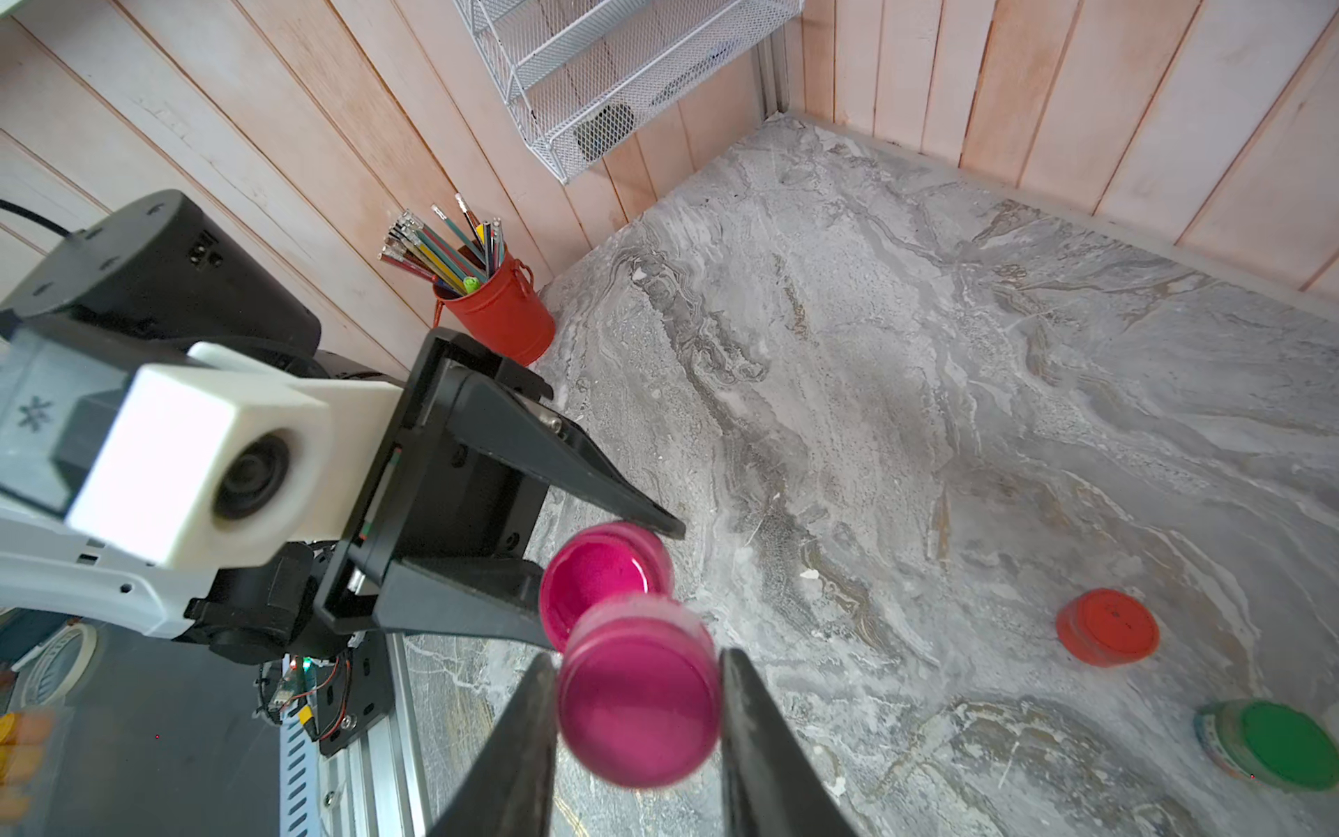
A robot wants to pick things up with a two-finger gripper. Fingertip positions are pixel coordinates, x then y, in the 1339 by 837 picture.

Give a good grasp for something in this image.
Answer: [[1052, 586], [1147, 688]]

